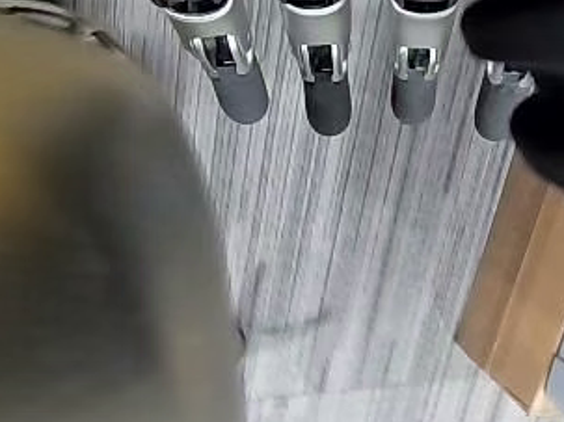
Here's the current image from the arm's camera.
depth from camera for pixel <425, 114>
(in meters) 0.172 meters
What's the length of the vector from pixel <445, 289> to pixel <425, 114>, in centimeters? 56.6 centimeters
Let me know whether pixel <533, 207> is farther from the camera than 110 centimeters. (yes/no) no
